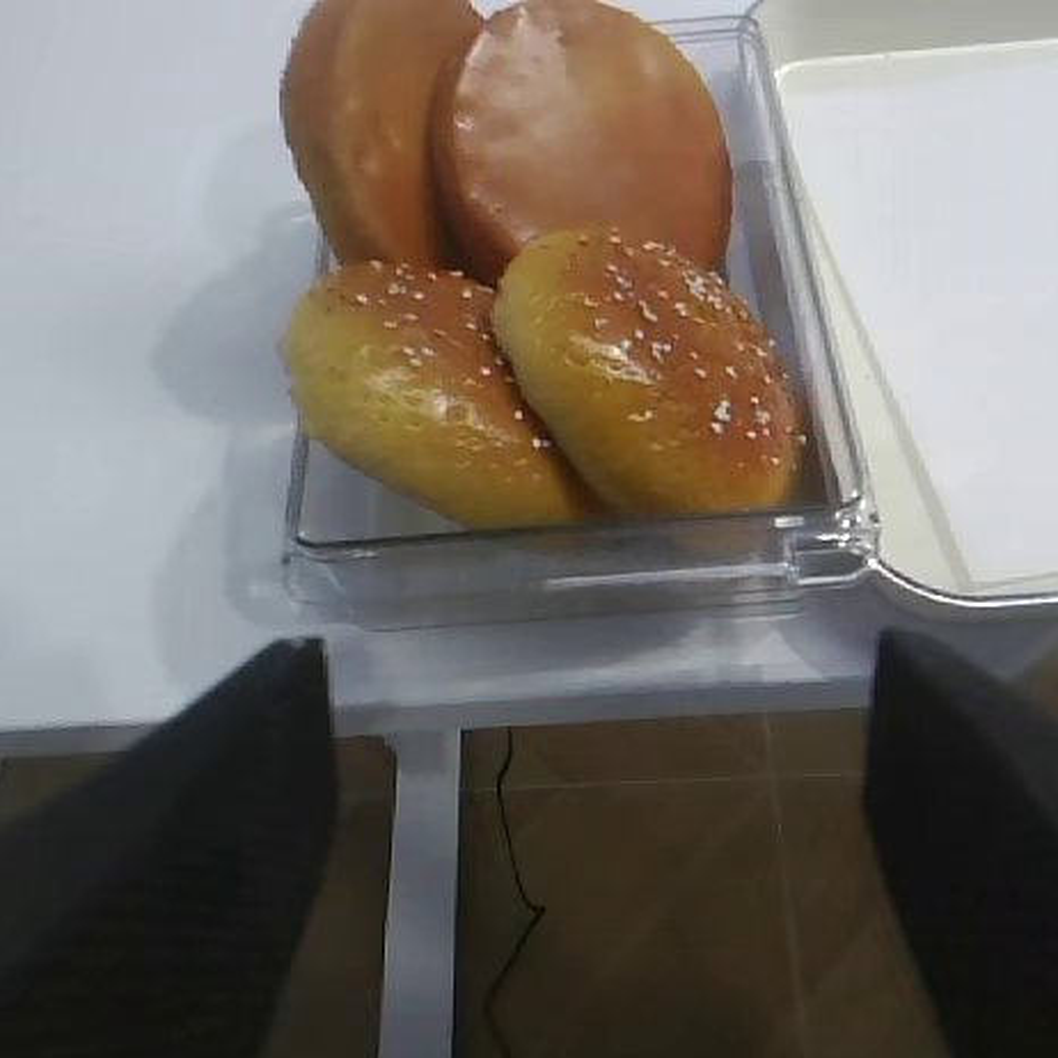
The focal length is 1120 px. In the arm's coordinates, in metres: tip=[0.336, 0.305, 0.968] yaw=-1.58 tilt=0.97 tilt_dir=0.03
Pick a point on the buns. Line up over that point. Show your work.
Buns: at (541, 344)
Going straight down, the gripper lands at: (621, 1004)
Error right in the image ≈ -0.013 m
Error up in the image ≈ 0.122 m
Image right, in the arm's axes = (cos(yaw), sin(yaw)) = (cos(-1.58), sin(-1.58)) = (-0.009, -1.000)
Image up, in the arm's axes = (-sin(yaw), cos(yaw)) = (1.000, -0.009)
Move = error right · image right + error up · image up = -0.013 · (-0.009, -1.000) + 0.122 · (1.000, -0.009) = (0.122, 0.012) m
New position = tip + move = (0.336, 0.305) + (0.122, 0.012) = (0.458, 0.317) m
Distance to move = √(0.122² + 0.012²) = 0.123 m
Lined up to begin with (within 0.02 m)? 0.123 ≥ 0.02, so no
